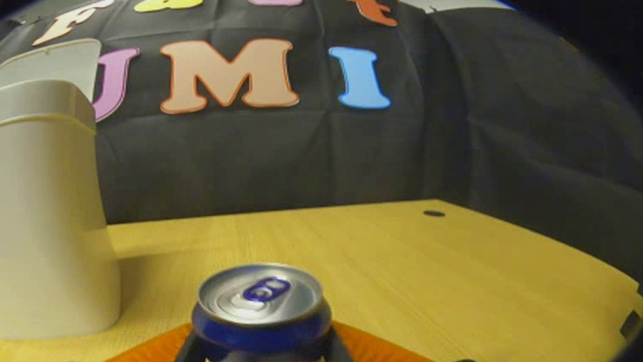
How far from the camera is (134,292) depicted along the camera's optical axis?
0.791ft

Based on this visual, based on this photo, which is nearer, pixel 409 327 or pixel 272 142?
pixel 409 327

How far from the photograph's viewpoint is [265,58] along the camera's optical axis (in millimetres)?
646

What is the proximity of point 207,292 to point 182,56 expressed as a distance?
70.9cm

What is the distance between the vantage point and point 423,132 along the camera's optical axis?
2.573ft

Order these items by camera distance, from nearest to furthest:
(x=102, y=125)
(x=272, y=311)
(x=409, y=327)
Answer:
(x=272, y=311), (x=409, y=327), (x=102, y=125)

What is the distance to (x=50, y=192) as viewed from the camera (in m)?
0.125

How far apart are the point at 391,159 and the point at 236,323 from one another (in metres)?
0.756

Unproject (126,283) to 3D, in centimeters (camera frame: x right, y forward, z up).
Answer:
(-25.8, 26.1, -14.9)

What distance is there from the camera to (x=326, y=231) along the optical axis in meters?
0.529

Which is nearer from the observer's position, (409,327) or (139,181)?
(409,327)

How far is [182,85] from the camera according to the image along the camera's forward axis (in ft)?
1.919

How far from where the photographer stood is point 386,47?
28.51 inches

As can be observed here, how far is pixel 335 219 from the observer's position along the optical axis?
0.622 metres

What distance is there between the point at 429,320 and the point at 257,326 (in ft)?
0.683

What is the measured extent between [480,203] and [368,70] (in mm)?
521

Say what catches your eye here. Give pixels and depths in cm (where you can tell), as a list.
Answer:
- open white plastic bin (13, 208)
- upright blue-and-silver pop can (262, 331): 9.0 cm
- wooden table (446, 283): 29.5 cm

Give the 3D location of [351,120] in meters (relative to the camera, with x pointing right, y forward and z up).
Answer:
(0.090, 0.734, 0.192)
